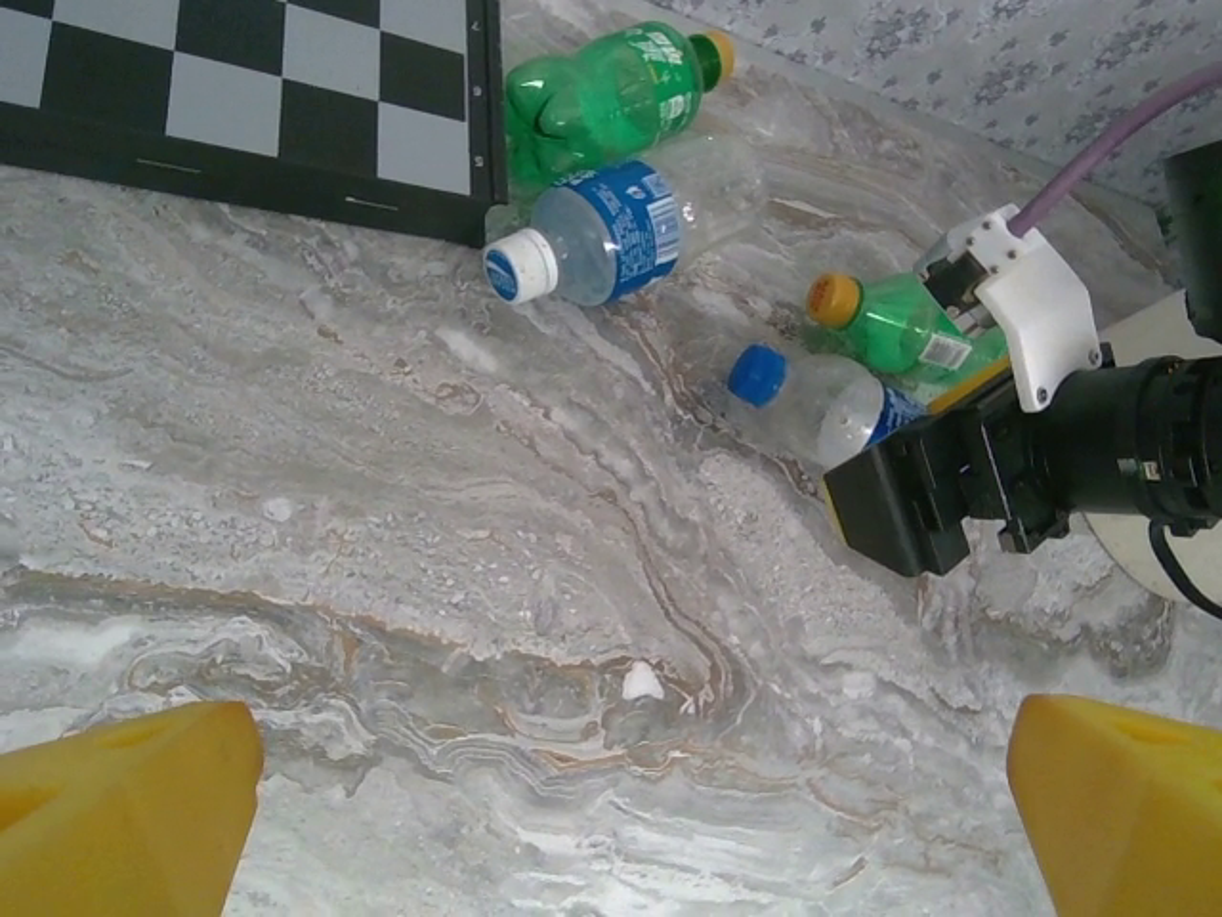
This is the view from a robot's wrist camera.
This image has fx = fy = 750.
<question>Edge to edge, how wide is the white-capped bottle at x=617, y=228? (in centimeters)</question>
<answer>5.7 centimeters.</answer>
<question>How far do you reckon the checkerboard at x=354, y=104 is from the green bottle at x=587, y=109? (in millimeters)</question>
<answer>111 millimeters.</answer>
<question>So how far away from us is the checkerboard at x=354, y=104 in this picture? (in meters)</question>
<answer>0.327 meters.</answer>
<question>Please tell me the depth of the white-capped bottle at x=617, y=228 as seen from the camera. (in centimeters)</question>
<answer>34.4 centimeters.</answer>
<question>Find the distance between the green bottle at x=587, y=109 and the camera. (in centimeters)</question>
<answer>37.0 centimeters.</answer>
